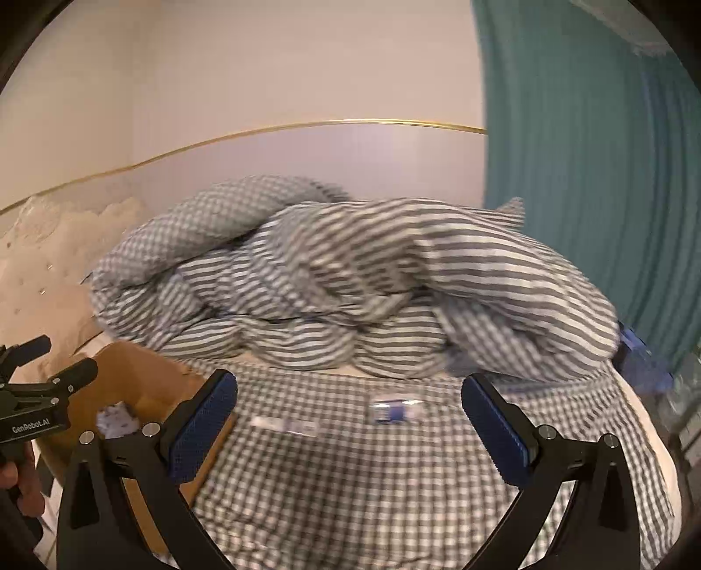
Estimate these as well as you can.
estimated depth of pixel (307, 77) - 0.983 meters.
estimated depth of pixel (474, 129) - 1.030 meters.
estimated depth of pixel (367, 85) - 0.988 meters.
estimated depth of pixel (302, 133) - 1.121 meters.
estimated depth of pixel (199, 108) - 1.055 meters.
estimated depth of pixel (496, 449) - 0.075 meters.
